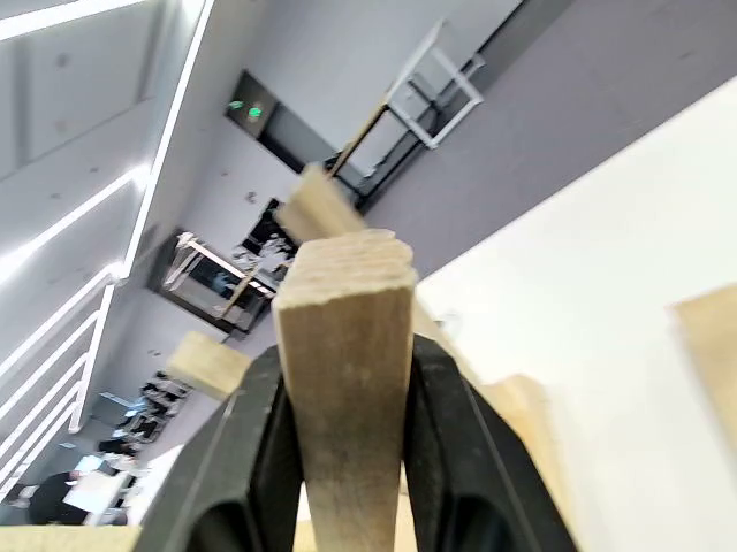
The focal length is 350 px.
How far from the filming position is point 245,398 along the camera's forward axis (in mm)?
66

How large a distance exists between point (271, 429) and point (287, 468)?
0.045ft

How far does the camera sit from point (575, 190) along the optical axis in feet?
1.314

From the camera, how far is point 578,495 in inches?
8.71

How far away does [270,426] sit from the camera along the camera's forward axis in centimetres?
6.2

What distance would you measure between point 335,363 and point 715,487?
0.735 ft

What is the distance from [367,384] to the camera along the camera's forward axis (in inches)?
2.60

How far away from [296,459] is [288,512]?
10 mm

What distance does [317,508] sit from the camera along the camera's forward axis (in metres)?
0.084

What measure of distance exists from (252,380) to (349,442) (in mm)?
24

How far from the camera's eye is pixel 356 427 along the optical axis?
2.81 inches

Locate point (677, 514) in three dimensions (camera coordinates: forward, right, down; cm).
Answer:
(17.6, 16.1, 10.9)

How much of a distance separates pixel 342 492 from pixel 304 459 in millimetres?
14

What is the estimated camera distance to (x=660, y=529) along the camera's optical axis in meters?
0.178

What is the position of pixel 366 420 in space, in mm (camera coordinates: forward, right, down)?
(70, 0, 24)

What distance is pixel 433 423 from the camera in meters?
0.061

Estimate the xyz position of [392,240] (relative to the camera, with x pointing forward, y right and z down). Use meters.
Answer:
(0.078, 0.006, -0.014)
